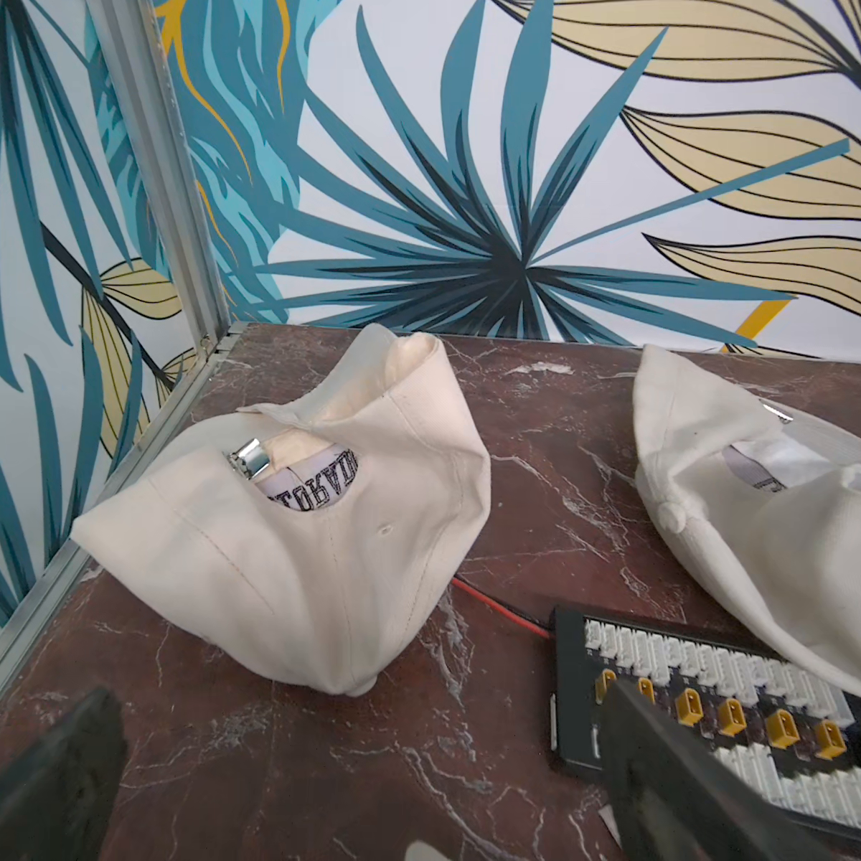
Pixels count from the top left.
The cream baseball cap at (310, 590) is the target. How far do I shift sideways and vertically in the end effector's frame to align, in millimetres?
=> Left by 24 mm / down by 82 mm
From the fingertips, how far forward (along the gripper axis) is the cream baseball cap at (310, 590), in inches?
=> About 4.4 in
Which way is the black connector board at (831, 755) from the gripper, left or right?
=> Right
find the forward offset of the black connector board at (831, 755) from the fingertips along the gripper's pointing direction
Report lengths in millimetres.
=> About 56 mm
